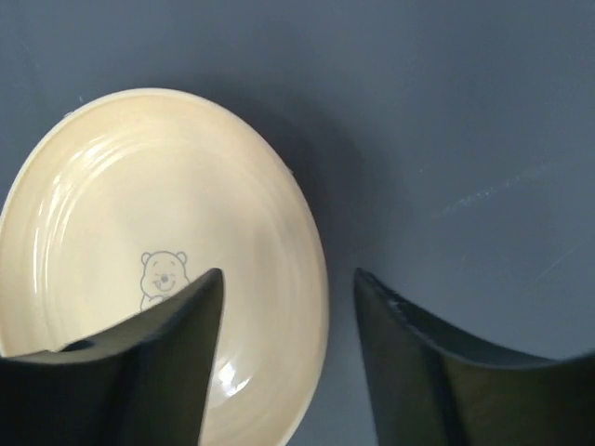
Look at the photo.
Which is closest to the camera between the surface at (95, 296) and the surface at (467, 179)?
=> The surface at (467, 179).
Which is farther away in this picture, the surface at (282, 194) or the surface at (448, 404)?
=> The surface at (282, 194).
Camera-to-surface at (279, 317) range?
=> Approximately 18 centimetres.
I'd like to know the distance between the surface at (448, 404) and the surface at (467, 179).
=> Approximately 13 centimetres.
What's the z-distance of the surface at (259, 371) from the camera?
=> Approximately 19 centimetres.
